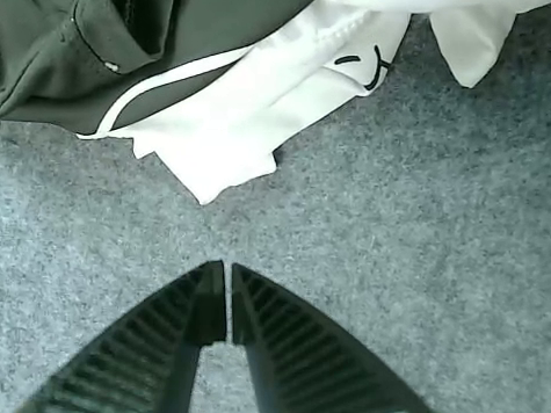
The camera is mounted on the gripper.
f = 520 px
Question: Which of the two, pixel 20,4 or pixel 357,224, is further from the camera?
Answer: Pixel 357,224 is further.

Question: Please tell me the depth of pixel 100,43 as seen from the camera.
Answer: Approximately 0.179 metres.

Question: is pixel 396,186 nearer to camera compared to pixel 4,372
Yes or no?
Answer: Yes.

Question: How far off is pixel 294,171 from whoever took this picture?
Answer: Estimated at 0.233 metres.

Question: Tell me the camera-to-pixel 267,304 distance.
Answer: Around 0.121 metres.

